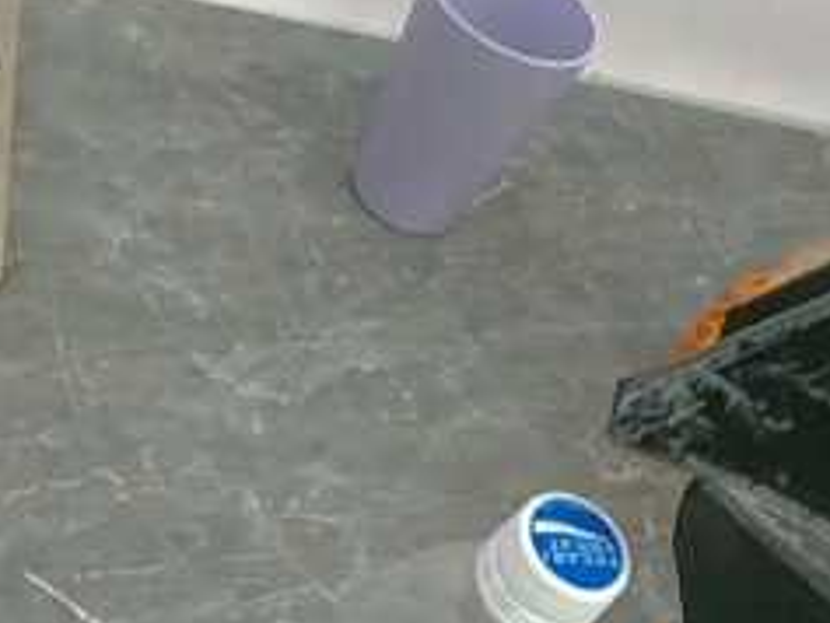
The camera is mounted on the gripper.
Prompt: Which would leave less of the scene visible when the robot holds it up to its camera, the white cap at pixel x=551, y=568 or the lilac cup?
Response: the lilac cup

Prompt: If a gripper carried one of them right in front of its camera, which would leave more of the scene visible, the lilac cup or the white cap at pixel x=551, y=568?
Response: the white cap

Prompt: If a portrait-mode effect kept the foreground crisp and blurred the background, which of the lilac cup or the white cap at pixel x=551, y=568 would end up sharper?
Response: the white cap

Prompt: In image coordinates where y increases downward, which object has the smaller y value: the white cap at pixel x=551, y=568 or the lilac cup?
Response: the lilac cup

Prompt: Reading the photo as a north-up map, which of the lilac cup or the white cap at pixel x=551, y=568 would you reach first when walking in from its northern edge?
Response: the lilac cup

